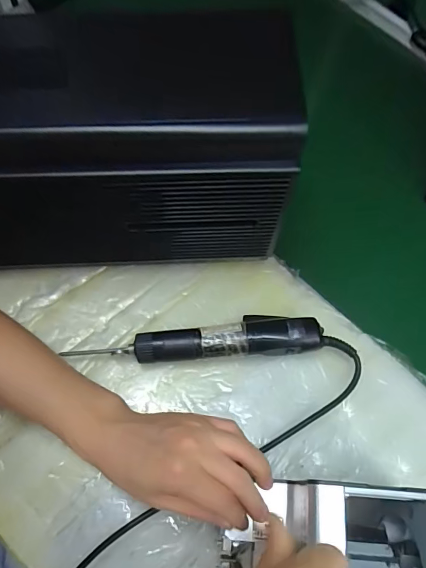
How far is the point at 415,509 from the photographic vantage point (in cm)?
27.7

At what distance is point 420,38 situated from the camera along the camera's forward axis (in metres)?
0.691

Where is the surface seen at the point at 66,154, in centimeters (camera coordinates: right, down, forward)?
(-11.5, -9.5, 33.8)

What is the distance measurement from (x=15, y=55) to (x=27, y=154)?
8.8 centimetres

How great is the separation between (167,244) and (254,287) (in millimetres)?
118

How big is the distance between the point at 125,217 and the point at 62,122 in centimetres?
9.2

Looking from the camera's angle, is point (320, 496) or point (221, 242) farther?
point (221, 242)

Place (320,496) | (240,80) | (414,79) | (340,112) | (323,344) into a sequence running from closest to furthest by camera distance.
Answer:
(320,496) → (323,344) → (240,80) → (414,79) → (340,112)

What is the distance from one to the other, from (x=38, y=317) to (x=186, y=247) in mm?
190

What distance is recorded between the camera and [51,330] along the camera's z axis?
0.450 m

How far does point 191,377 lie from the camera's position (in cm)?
42.9

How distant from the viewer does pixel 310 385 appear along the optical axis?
42.4cm

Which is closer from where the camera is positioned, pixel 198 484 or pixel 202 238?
pixel 198 484

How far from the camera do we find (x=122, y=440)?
0.974 feet

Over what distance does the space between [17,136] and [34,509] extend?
13.12 inches

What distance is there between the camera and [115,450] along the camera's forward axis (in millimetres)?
293

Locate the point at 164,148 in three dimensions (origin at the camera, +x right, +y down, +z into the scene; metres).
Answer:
(-0.039, -0.099, 0.341)

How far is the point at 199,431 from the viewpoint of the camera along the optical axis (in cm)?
29.4

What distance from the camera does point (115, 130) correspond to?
33.3cm

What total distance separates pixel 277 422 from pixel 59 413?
219mm

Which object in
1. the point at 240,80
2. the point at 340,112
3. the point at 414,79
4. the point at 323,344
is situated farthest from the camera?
the point at 340,112

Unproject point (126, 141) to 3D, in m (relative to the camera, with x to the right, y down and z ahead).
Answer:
(-0.067, -0.103, 0.338)

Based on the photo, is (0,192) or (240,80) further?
(240,80)
